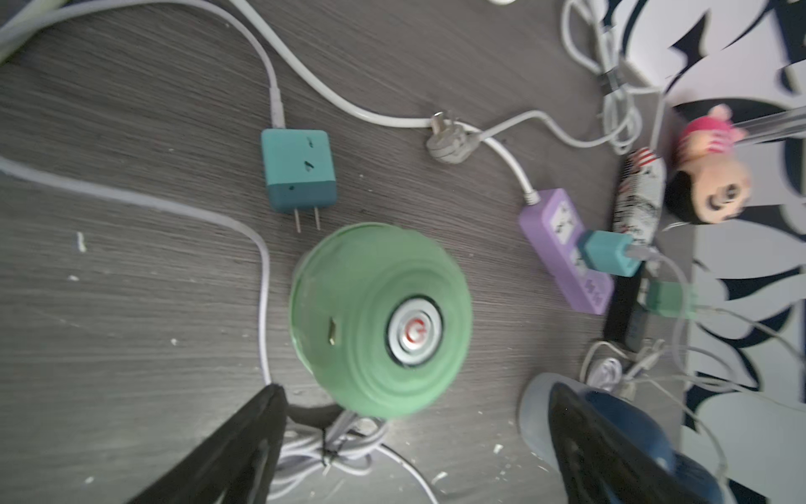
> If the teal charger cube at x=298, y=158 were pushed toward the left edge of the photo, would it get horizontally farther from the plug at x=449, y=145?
yes
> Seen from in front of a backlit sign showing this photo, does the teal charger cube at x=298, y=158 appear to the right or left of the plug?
left
